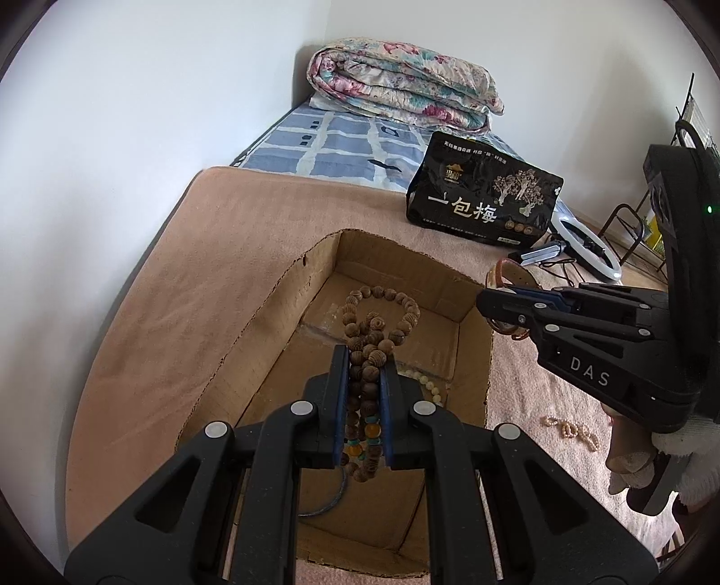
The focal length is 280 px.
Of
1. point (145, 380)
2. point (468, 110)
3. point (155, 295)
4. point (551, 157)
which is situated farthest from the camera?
point (551, 157)

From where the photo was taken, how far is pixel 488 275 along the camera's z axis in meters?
0.185

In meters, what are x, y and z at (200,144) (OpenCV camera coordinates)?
(-0.264, -0.229, 0.360)

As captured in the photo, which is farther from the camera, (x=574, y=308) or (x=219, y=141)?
(x=219, y=141)

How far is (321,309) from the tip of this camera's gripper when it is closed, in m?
0.144

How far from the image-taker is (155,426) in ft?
0.520

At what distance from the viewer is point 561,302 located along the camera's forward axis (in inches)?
5.30

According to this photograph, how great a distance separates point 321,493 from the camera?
15.8 cm

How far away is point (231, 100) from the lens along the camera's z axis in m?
0.407

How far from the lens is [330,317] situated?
0.863ft

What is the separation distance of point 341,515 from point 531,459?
16.9 cm

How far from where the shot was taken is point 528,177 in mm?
335

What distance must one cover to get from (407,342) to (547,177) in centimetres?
33.2

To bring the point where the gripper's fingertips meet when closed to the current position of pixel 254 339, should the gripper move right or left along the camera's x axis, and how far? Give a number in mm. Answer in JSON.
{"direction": "left", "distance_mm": 76}

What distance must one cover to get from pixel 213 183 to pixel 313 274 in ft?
0.853

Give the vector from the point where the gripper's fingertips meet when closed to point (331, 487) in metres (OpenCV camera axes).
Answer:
(-0.021, 0.114, 0.031)

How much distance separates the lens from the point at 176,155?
0.300 m

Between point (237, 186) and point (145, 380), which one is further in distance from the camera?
point (237, 186)

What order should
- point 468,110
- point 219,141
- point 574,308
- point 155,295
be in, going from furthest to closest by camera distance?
point 468,110 > point 219,141 > point 155,295 > point 574,308

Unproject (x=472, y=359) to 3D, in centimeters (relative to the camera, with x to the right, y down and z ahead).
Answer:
(9.9, 6.8, 22.8)

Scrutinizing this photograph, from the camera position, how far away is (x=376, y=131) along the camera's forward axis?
2.492 ft

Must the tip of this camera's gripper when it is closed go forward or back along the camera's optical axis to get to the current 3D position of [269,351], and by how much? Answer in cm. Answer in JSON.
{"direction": "forward", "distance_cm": 8.0}

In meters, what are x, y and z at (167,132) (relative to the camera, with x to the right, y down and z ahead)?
(-0.257, -0.200, 0.261)

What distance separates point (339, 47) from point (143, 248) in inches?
33.34

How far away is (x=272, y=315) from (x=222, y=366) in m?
0.060

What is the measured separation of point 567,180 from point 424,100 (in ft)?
4.404

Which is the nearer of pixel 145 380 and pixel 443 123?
pixel 145 380
